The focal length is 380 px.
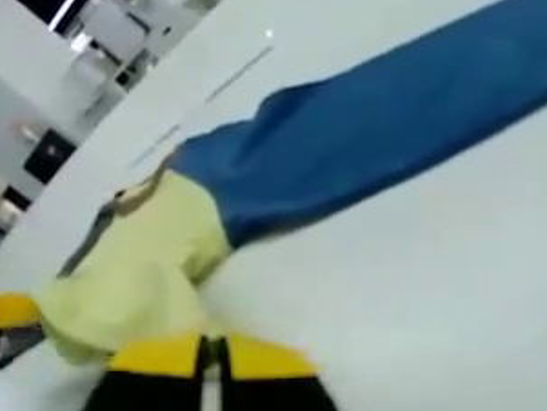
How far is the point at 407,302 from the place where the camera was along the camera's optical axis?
0.477 feet

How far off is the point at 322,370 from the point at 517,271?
88 mm

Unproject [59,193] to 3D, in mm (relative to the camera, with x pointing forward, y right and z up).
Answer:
(945, -593, 20)

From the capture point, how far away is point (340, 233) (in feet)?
0.649

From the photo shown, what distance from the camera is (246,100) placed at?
39.5 centimetres

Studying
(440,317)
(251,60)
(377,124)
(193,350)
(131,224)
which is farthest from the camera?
(251,60)

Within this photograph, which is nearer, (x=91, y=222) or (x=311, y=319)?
(x=311, y=319)

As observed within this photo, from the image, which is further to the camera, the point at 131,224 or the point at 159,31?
the point at 159,31

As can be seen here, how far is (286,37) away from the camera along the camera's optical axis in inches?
16.50

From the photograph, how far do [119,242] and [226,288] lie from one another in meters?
0.195

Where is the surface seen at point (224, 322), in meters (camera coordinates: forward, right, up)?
(0.220, -0.027, -0.070)

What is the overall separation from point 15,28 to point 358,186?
3474 millimetres

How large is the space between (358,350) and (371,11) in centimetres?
28.8

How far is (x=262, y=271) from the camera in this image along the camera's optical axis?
22.2cm

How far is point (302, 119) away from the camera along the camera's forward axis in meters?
0.287

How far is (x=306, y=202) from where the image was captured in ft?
0.750

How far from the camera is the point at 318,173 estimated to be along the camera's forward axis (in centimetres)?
23.8

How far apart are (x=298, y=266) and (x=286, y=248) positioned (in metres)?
0.020

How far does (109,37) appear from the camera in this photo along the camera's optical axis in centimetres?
218.9

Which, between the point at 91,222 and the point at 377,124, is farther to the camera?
the point at 91,222

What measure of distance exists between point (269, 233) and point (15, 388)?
1.349 feet

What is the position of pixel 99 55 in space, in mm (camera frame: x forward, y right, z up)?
(2456, -1277, 1104)

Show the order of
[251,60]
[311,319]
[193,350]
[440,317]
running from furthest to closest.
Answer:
[251,60] → [311,319] → [440,317] → [193,350]
